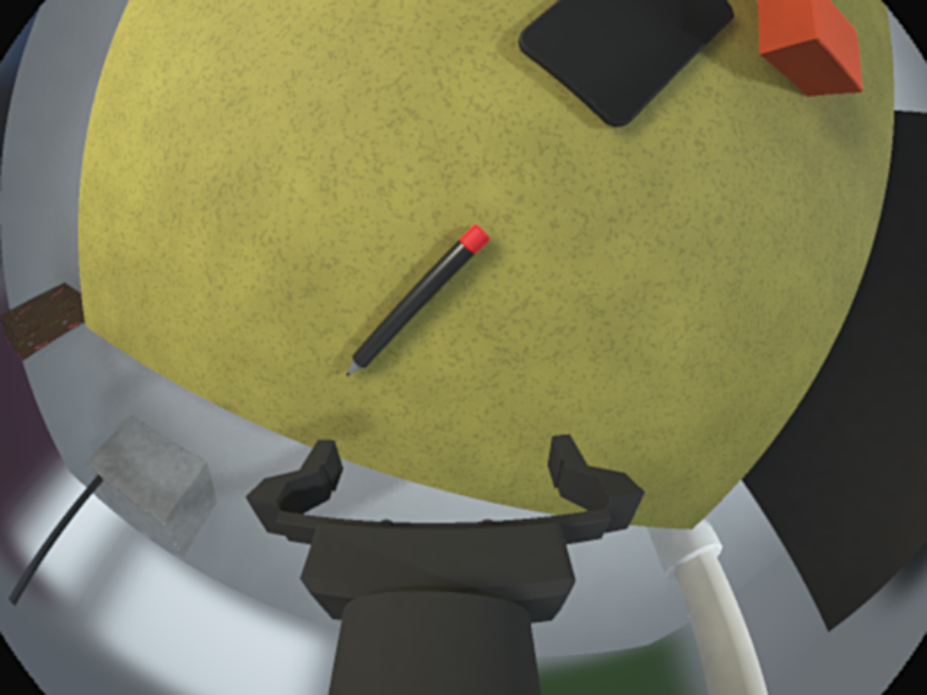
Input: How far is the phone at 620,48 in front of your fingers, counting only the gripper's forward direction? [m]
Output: about 0.054 metres
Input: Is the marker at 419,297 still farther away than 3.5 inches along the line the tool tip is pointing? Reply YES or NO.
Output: NO
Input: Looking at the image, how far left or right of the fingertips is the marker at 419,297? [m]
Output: left: 0.013 metres
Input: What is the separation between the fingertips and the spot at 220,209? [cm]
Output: about 20.6 centimetres
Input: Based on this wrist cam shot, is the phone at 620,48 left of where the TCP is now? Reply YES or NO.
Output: NO
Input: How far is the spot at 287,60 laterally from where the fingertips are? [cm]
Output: left: 9.3 centimetres
